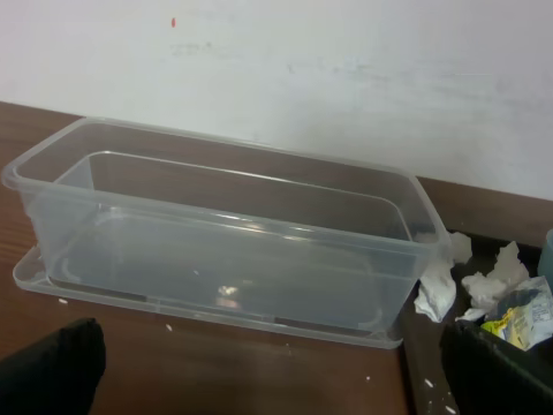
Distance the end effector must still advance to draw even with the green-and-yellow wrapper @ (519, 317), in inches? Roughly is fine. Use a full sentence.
Projected onto the approach axis, the distance from the fingertips to the green-and-yellow wrapper @ (519, 317) comes to 6 in.
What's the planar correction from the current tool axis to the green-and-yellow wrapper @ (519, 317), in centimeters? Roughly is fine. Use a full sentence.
To line the gripper up with the green-and-yellow wrapper @ (519, 317) in its own frame, it should move 20 cm right and 14 cm down.
